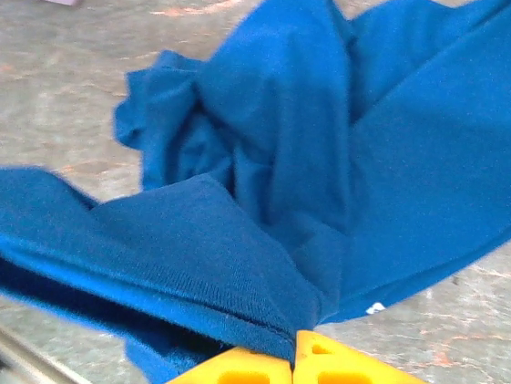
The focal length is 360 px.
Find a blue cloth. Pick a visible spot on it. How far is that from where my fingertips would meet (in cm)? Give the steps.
Where the fingertips would meet: at (296, 349), depth ≈ 9.3 cm
Blue cloth: at (337, 162), depth ≈ 28.0 cm
Forward = object depth - fingertip depth = 28.0 - 9.3 = 18.7 cm
Right of the fingertips ≈ 3.3 cm
Down from the fingertips ≈ -7.6 cm
Total distance = sqrt(forward^2 + right^2 + down^2) = sqrt(18.7^2 + 3.3^2 + (-7.6)^2) = 20.5 cm
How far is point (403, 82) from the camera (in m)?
0.283
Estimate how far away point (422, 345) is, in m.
0.278
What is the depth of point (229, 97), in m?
0.292
